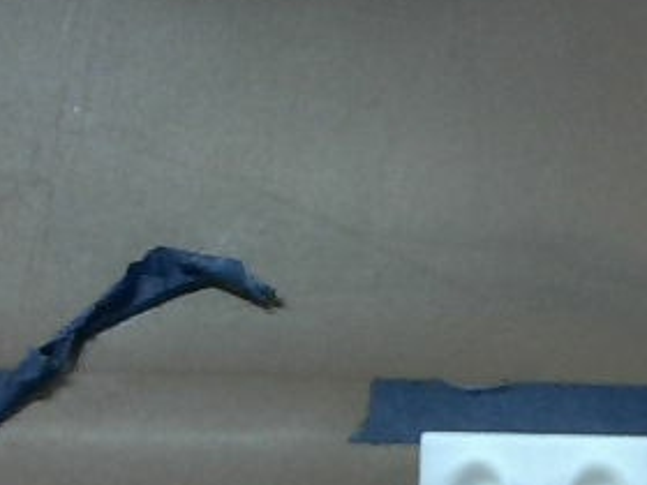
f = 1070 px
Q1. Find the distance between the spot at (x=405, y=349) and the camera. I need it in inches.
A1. 6.7 in

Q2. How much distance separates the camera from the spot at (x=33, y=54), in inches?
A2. 7.7 in

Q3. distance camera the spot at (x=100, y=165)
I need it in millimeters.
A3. 188 mm

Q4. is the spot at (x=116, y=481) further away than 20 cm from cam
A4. no

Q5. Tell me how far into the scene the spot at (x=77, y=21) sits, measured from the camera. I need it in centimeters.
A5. 19.7 cm

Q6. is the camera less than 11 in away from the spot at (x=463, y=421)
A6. yes

